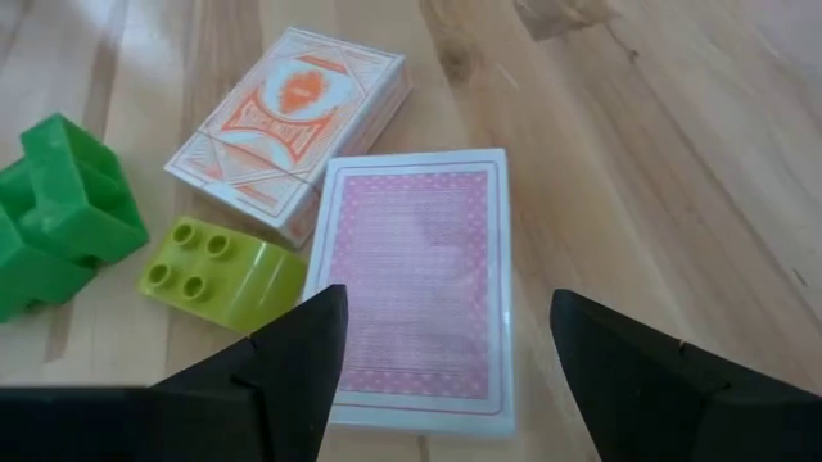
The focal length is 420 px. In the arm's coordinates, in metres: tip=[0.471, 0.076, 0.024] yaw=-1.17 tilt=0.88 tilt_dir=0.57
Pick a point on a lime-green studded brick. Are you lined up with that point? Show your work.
Lime-green studded brick: at (221, 275)
Where the gripper would land, going straight down: (457, 317)
Error right in the picture: about -0.079 m
Error up in the picture: about 0.018 m
Picture right, in the arm's axes = (cos(yaw), sin(yaw)) = (cos(-1.17), sin(-1.17)) = (0.390, -0.921)
Picture up, in the arm's axes = (-sin(yaw), cos(yaw)) = (0.921, 0.390)
Move = error right * picture right + error up * picture up = -0.079 * (0.390, -0.921) + 0.018 * (0.921, 0.390) = (-0.014, 0.080) m
Goal = tip + move = (0.471, 0.076) + (-0.014, 0.080) = (0.457, 0.156) m
Distance to move = sqrt((-0.014)^2 + 0.080^2) = 0.081 m
Lined up (within 0.02 m)? 0.081 >= 0.02, so no
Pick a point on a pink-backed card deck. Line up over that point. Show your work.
Pink-backed card deck: at (412, 238)
Where the gripper would land, going straight down: (457, 317)
Error right in the picture: about -0.013 m
Error up in the picture: about 0.026 m
Picture right, in the arm's axes = (cos(yaw), sin(yaw)) = (cos(-1.17), sin(-1.17)) = (0.390, -0.921)
Picture up, in the arm's axes = (-sin(yaw), cos(yaw)) = (0.921, 0.390)
Move = error right * picture right + error up * picture up = -0.013 * (0.390, -0.921) + 0.026 * (0.921, 0.390) = (0.019, 0.022) m
Goal = tip + move = (0.471, 0.076) + (0.019, 0.022) = (0.490, 0.098) m
Distance to move = sqrt(0.019^2 + 0.022^2) = 0.029 m
Lined up already (within 0.02 m)? 0.029 >= 0.02, so no
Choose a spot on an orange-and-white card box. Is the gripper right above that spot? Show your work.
Orange-and-white card box: at (306, 111)
Where the gripper would land, going straight down: (457, 317)
Error right in the picture: about -0.056 m
Error up in the picture: about 0.088 m
Picture right, in the arm's axes = (cos(yaw), sin(yaw)) = (cos(-1.17), sin(-1.17)) = (0.390, -0.921)
Picture up, in the arm's axes = (-sin(yaw), cos(yaw)) = (0.921, 0.390)
Move = error right * picture right + error up * picture up = -0.056 * (0.390, -0.921) + 0.088 * (0.921, 0.390) = (0.059, 0.086) m
Goal = tip + move = (0.471, 0.076) + (0.059, 0.086) = (0.530, 0.162) m
Distance to move = sqrt(0.059^2 + 0.086^2) = 0.104 m
Lined up (within 0.02 m)? 0.104 >= 0.02, so no
